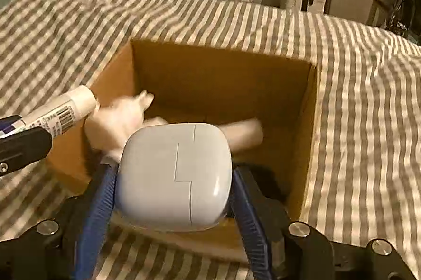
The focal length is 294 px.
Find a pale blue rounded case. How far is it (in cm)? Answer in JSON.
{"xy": [174, 174], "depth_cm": 10.5}
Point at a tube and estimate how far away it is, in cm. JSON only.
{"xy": [60, 113], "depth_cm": 16.3}
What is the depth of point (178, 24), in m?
0.510
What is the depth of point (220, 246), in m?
0.205
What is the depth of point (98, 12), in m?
0.466
